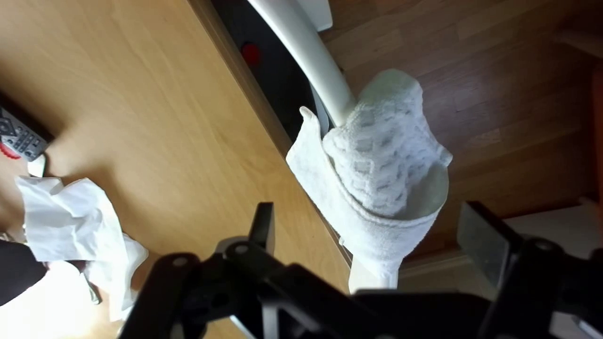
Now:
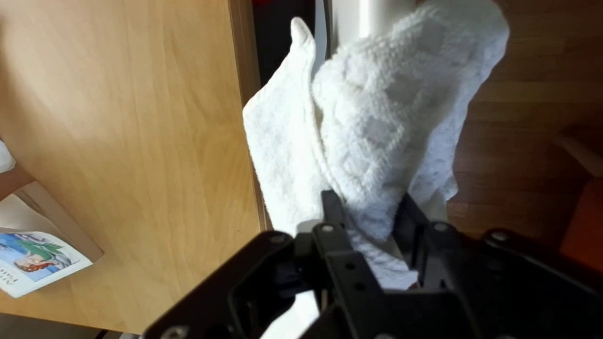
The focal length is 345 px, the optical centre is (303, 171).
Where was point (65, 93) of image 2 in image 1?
[164, 193]
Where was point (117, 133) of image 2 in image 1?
[206, 204]
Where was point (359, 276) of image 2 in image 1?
on the gripper
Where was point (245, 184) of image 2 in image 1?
[304, 203]
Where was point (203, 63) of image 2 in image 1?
[245, 139]
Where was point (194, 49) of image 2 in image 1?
[236, 133]
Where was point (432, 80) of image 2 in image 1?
[380, 136]
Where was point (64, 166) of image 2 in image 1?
[180, 240]
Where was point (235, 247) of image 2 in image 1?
[316, 248]
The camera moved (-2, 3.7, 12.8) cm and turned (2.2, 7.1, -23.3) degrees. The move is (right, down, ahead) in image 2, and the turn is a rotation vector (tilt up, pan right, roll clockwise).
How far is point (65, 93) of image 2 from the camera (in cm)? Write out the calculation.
Match in image 1: (164, 193)
Lens distortion: small
Without the rotation = (164, 193) rotated by (-2.2, -7.1, 23.3) degrees = (113, 138)
Disparity in x = 113 - 65 = 48 px
Pixels from centre = 113 - 303 = -190 px
Depth = (focal length × move right - pixels from centre × move ahead) / disparity = (345 × (-2) - (-190) × 12.8) / 48 = (-690 - (-2432)) / 48 = 1742 / 48 = 36.3 cm
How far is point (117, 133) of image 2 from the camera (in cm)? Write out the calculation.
Match in image 1: (206, 204)
Lens distortion: small
Without the rotation = (206, 204) rotated by (-2.2, -7.1, 23.3) degrees = (151, 167)
Disparity in x = 151 - 117 = 34 px
Pixels from centre = 151 - 303 = -152 px
Depth = (focal length × move right - pixels from centre × move ahead) / disparity = (345 × (-2) - (-152) × 12.8) / 34 = (-690 - (-1945.6)) / 34 = 1255.6 / 34 = 36.9 cm
